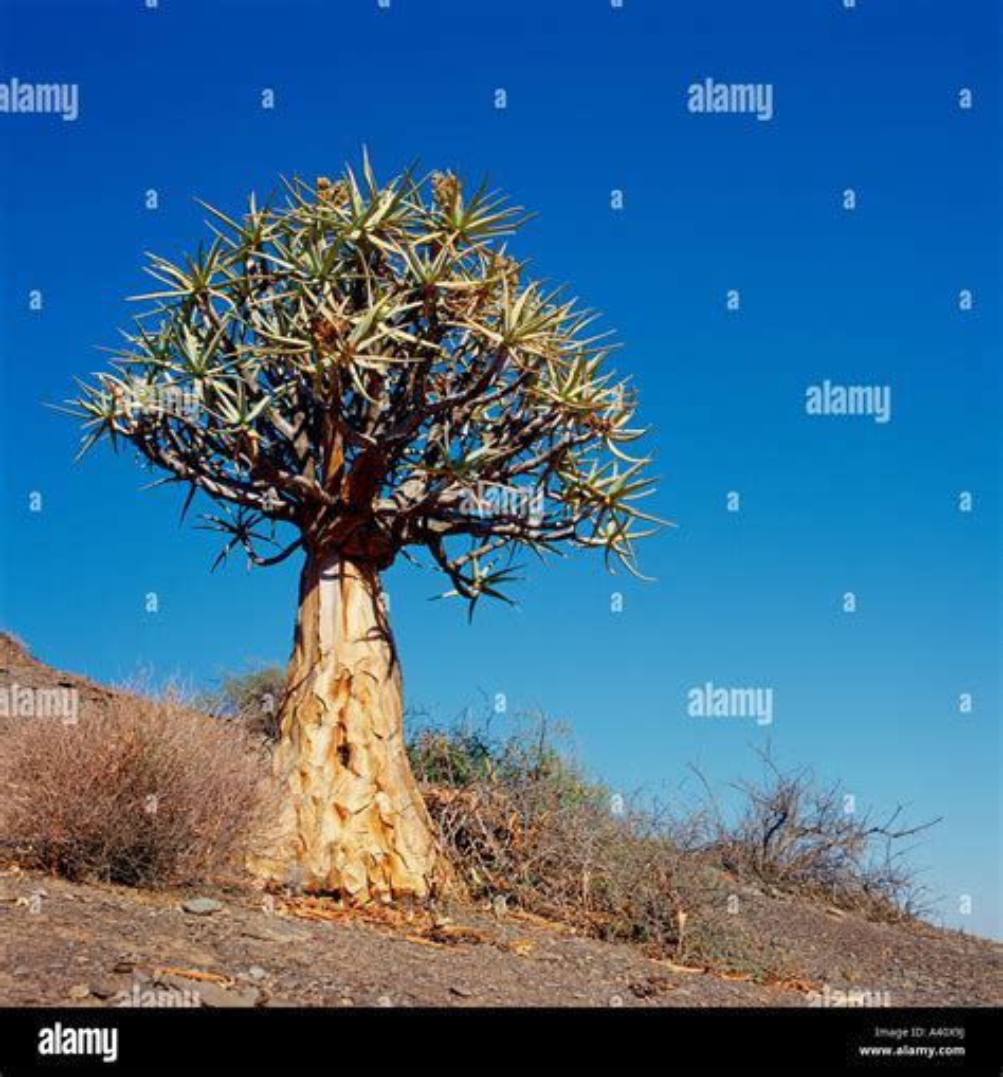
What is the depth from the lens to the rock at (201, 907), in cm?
871.1
